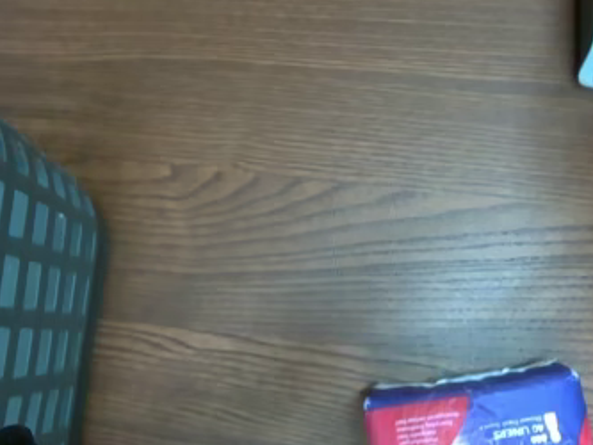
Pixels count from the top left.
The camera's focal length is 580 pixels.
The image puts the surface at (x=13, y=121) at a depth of 0.492 m.
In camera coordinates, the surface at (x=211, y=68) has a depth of 0.475 m.
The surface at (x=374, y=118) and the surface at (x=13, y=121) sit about 0.295 m from each other.
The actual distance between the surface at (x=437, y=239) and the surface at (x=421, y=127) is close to 0.087 m.
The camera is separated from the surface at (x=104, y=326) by 0.443 m.
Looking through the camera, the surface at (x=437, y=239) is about 0.417 m away.
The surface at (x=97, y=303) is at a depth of 0.437 m.
